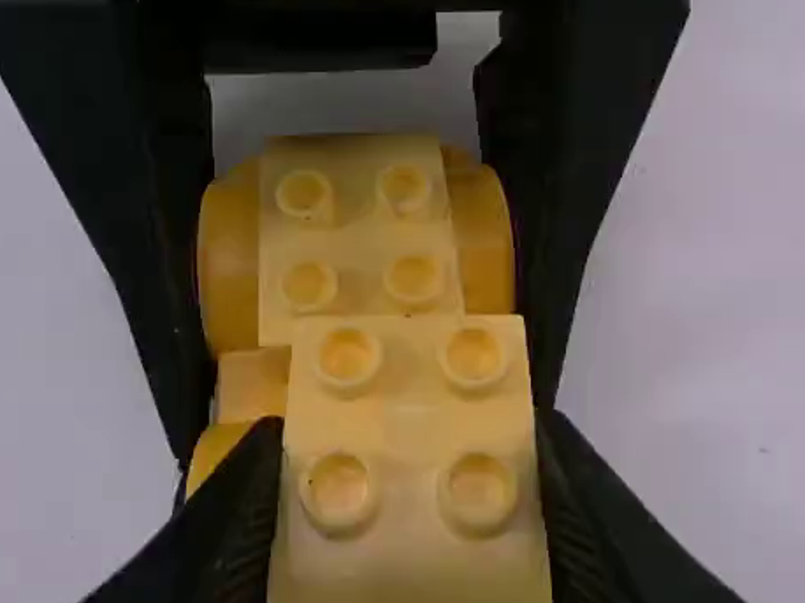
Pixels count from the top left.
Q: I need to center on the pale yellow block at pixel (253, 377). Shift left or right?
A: Left.
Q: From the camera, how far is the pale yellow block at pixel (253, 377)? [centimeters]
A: Roughly 10.9 cm.
